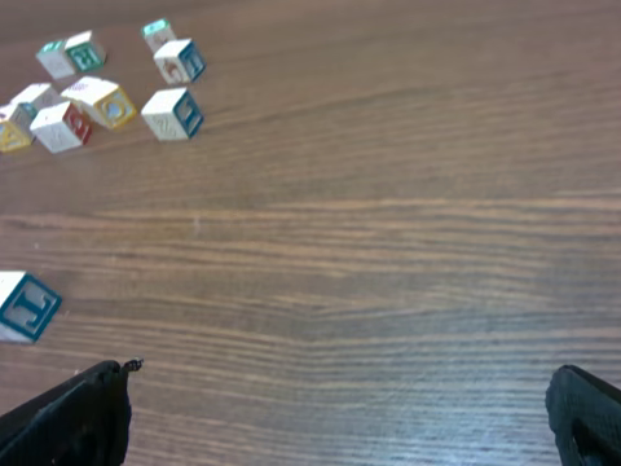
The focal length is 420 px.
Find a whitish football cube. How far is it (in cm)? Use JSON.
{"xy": [172, 115], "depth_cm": 32.8}
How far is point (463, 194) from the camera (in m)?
0.243
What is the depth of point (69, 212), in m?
0.318
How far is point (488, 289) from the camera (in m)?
0.201
